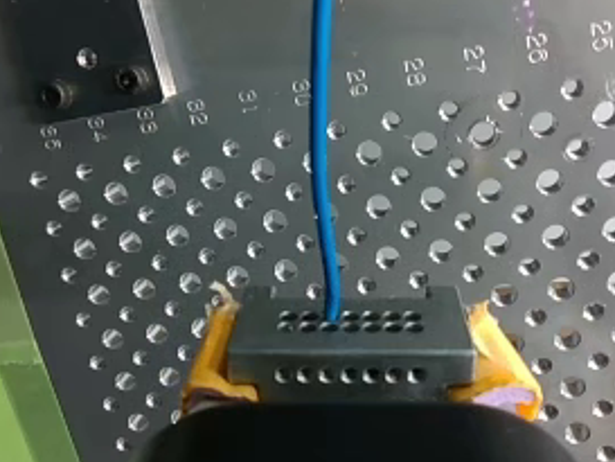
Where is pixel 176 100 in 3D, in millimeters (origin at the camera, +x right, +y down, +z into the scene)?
(-47, -48, 250)

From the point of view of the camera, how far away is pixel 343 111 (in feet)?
0.782

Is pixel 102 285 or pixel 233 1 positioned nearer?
pixel 233 1

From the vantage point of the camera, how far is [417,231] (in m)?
0.247

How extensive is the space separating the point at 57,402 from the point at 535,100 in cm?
23.4

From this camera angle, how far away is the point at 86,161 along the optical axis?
265 millimetres

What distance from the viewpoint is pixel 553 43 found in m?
0.218

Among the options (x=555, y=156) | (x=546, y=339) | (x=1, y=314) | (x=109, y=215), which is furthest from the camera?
(x=1, y=314)

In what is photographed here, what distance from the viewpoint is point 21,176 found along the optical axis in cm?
27.2

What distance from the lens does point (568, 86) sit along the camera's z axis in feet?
0.728

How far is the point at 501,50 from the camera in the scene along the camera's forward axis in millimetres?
222

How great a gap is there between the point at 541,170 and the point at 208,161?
0.394 feet

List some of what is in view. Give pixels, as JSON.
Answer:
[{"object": "thin blue cable", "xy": [323, 149]}]

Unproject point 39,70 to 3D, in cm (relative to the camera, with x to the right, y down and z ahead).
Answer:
(-9.8, -5.8, 25.4)

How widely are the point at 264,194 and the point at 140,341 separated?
8.5cm

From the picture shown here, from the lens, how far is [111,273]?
0.914 feet

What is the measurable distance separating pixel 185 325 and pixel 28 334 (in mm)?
71

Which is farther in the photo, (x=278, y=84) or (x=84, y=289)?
(x=84, y=289)
